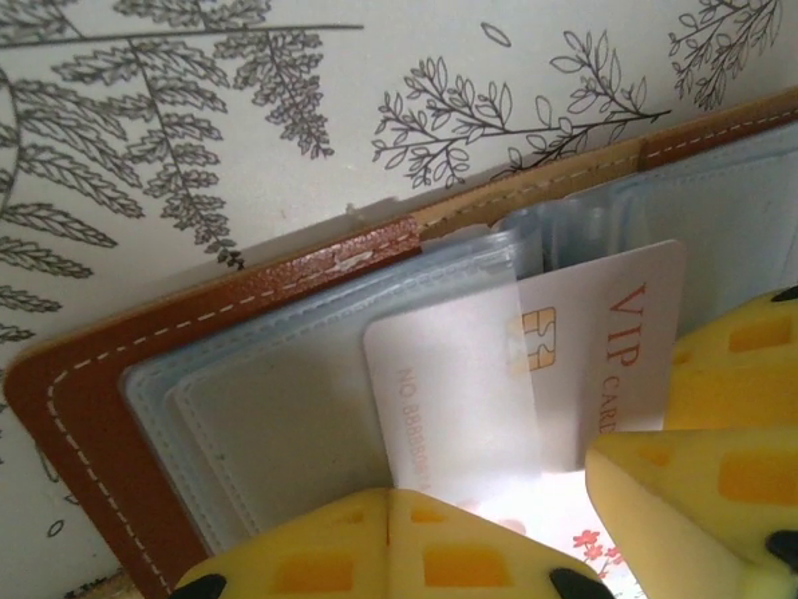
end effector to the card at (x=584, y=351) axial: 0.3 in
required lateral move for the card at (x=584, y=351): Right
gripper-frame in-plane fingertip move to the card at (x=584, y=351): Right 1.3 in / up 1.1 in
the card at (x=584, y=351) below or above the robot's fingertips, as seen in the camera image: Above
